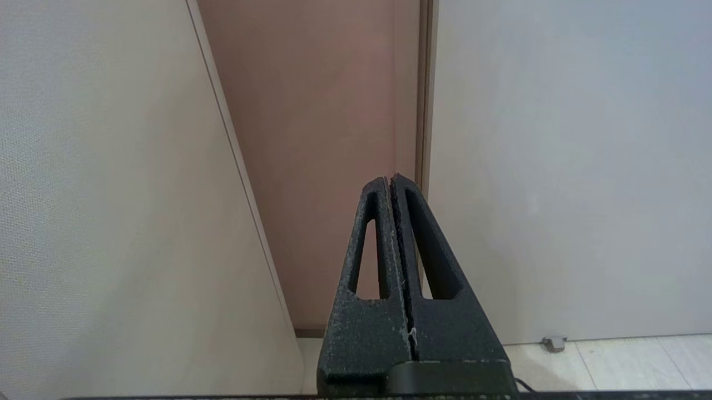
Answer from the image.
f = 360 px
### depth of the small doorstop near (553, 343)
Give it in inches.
Roughly 32.1in.

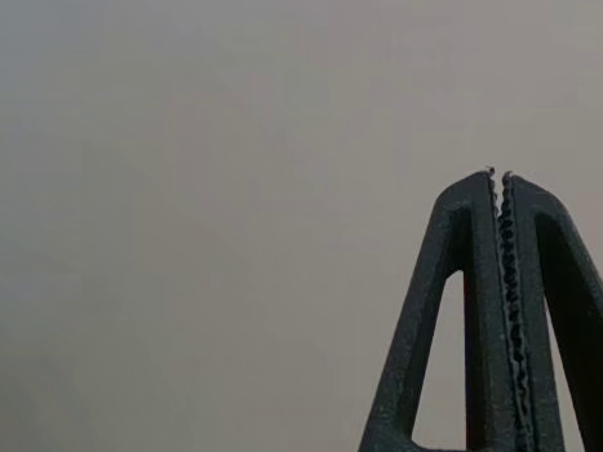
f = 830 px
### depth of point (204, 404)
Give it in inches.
Roughly 26.8in.

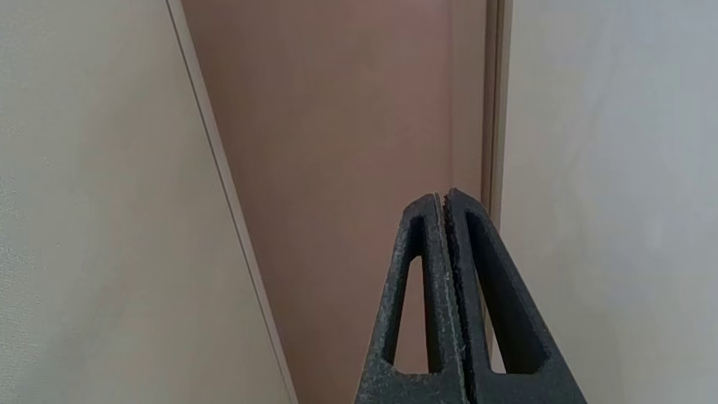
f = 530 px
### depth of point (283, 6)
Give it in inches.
Roughly 22.0in.

